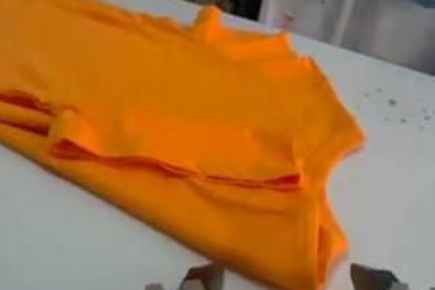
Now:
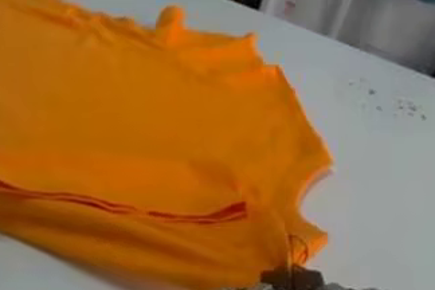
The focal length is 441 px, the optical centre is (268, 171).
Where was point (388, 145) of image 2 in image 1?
[419, 161]
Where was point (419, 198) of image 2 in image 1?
out of view
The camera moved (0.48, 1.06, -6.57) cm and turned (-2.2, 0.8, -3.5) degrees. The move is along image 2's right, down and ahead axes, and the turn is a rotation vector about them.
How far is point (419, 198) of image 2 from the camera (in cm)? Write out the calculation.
Same point in image 1: out of view, so can't triangulate
Depth by eye ≈ 38.8 cm
